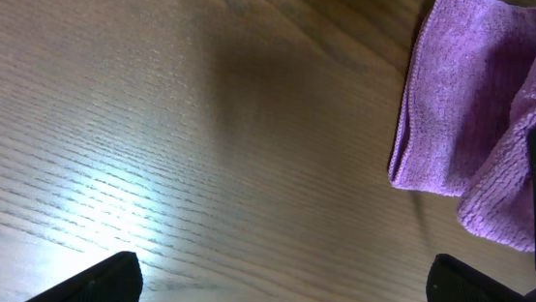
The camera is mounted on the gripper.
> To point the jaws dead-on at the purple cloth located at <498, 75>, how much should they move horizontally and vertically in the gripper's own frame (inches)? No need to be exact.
right by 7 in and up by 1 in
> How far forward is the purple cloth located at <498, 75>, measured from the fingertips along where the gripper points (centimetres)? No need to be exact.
18 cm
